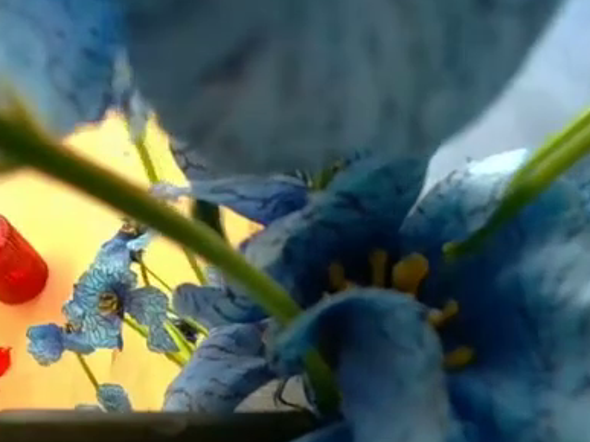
larger camera distance the spot at pixel 421,35 or the spot at pixel 586,2:
The spot at pixel 586,2.
the spot at pixel 314,110 distance to camera:
6.7 cm.
camera range to the spot at pixel 392,136:
7.1 cm.
